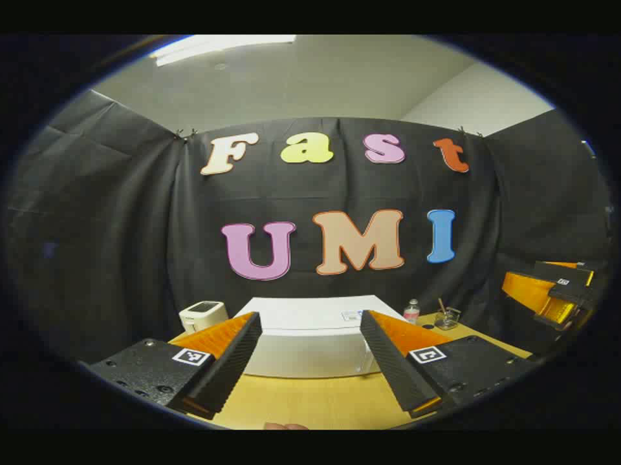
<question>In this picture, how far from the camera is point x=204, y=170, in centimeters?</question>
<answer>77.8 centimeters</answer>
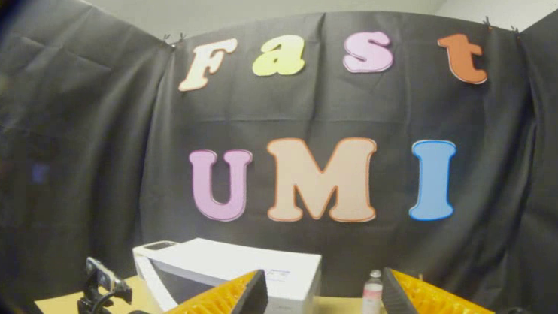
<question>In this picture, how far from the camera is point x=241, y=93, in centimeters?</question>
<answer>91.2 centimeters</answer>
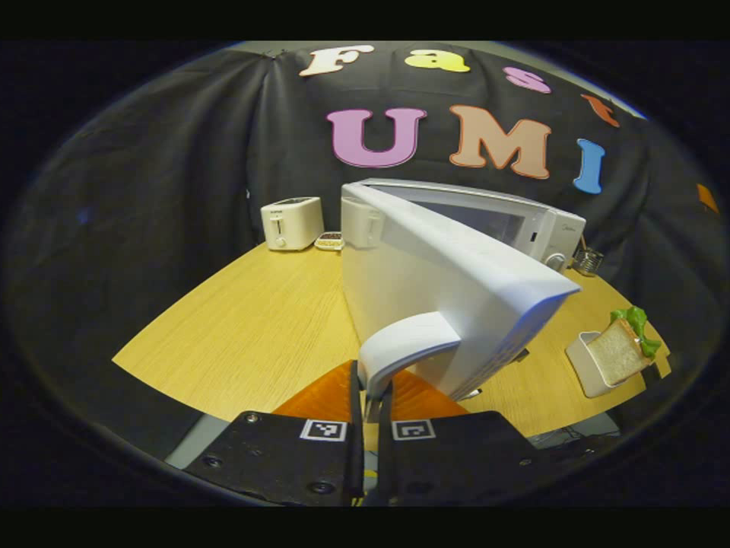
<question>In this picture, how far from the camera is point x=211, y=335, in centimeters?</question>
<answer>33.3 centimeters</answer>
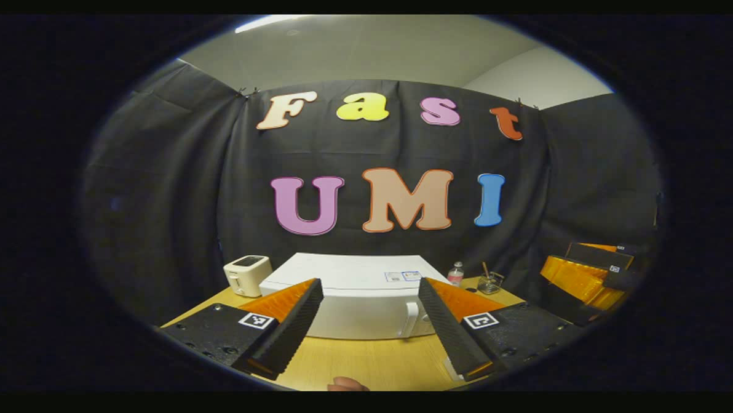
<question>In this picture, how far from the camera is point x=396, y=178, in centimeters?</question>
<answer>72.6 centimeters</answer>
